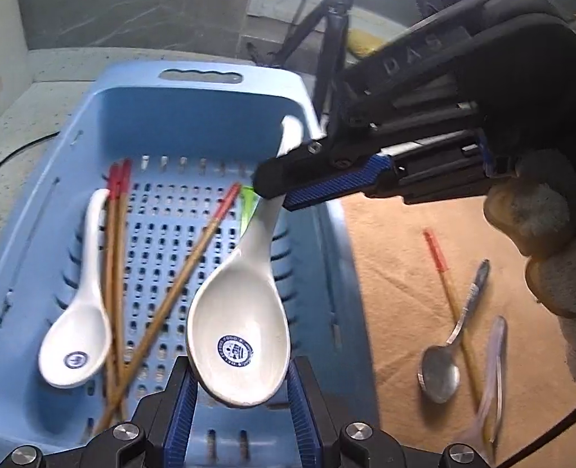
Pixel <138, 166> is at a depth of 28.5 cm.
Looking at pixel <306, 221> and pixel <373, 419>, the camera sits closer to pixel <373, 419>.
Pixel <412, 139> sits 11.8 cm from the camera.
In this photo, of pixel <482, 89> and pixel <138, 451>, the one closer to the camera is pixel <138, 451>.
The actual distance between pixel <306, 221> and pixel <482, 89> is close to 14.6 cm.
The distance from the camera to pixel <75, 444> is 13.3 cm.
